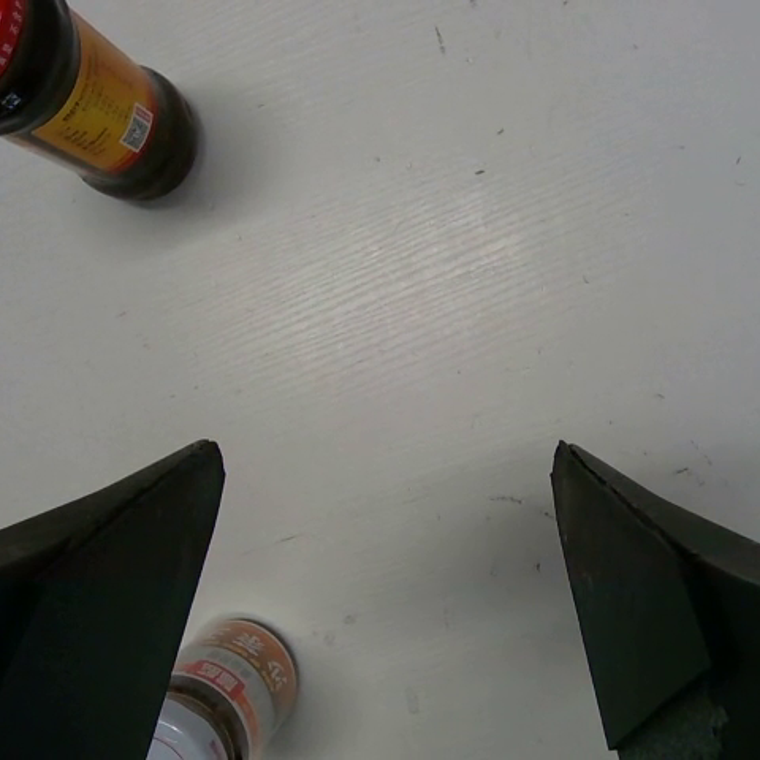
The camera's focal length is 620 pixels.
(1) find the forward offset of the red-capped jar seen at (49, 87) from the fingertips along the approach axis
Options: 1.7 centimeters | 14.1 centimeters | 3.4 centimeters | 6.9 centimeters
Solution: 14.1 centimeters
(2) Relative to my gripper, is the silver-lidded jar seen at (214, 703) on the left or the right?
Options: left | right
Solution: left
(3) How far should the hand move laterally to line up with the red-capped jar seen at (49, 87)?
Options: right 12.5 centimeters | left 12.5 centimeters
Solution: left 12.5 centimeters
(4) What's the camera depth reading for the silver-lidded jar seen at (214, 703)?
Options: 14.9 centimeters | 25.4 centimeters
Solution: 25.4 centimeters
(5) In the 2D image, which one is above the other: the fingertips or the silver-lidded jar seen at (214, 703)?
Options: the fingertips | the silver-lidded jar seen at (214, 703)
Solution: the fingertips
